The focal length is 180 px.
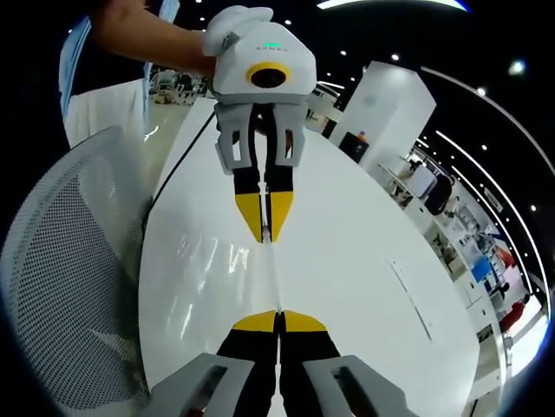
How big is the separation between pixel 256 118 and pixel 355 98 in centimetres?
305.6

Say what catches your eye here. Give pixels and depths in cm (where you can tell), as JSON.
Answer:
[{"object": "chair", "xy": [69, 278]}, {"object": "bag", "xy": [273, 280]}, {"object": "table", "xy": [346, 261], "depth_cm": 38.7}]

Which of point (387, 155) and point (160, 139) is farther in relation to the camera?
point (387, 155)

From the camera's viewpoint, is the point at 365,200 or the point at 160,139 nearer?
the point at 365,200

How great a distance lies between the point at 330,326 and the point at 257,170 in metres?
0.26

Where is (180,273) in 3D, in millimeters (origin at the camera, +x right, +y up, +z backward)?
(-135, -72, -223)

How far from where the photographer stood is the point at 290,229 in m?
0.39

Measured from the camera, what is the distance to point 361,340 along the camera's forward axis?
0.25 meters

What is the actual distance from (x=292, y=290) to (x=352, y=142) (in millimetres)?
2538

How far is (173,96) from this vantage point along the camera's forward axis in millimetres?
3006

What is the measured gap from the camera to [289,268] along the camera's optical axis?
0.31m

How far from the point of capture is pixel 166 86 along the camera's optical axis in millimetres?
2789

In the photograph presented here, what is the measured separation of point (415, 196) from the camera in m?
1.87

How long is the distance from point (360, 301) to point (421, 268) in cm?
45.0

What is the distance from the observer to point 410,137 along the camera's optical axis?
80.38 inches

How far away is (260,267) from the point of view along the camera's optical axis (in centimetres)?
28.9

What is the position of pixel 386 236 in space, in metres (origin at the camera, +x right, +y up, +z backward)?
(0.384, -0.053, -0.570)

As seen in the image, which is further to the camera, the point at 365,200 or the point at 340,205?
the point at 365,200
